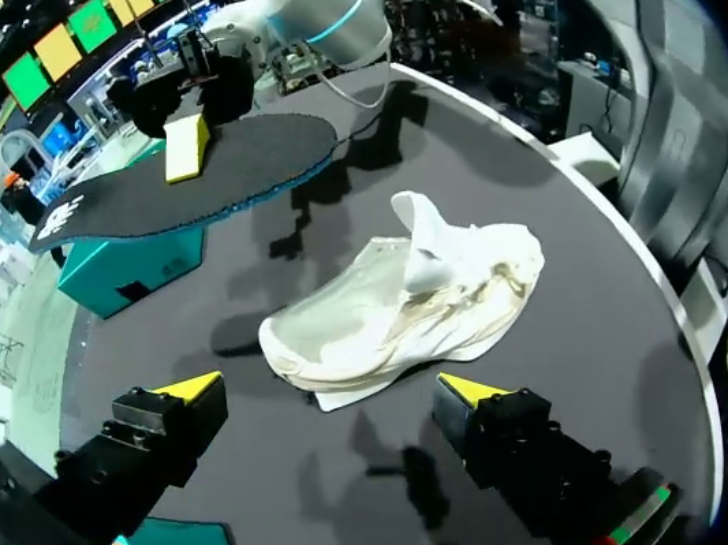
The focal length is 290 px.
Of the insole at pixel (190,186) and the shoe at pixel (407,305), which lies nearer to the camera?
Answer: It's the insole.
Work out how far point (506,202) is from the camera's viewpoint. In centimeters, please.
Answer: Approximately 36.6 cm.
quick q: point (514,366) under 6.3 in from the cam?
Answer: no
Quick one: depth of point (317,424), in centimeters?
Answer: 26.2 cm or so.
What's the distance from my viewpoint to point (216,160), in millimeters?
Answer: 136 mm.
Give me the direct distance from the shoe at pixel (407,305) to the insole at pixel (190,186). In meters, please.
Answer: The distance is about 0.152 m.
